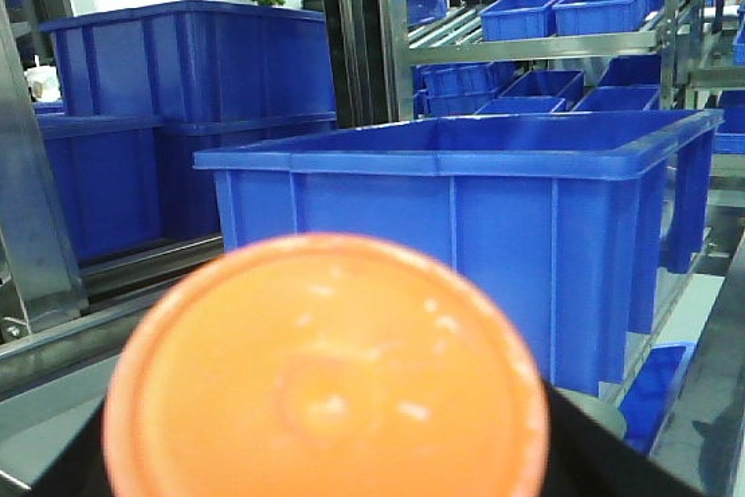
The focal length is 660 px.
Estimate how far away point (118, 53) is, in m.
1.04
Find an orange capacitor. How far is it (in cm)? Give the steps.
Position in the image: (326, 406)
Edge pixels: (106, 407), (547, 407)
Span in the image = 547 − 106 = 441 px
Physical span ≈ 5.6 cm
Depth = focal length × physical span / span in the image = 660 × 5.6 / 441 = 8.4 cm
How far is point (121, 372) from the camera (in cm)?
8.7
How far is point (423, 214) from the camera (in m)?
0.47
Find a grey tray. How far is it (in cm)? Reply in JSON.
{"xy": [34, 426], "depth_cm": 47.4}
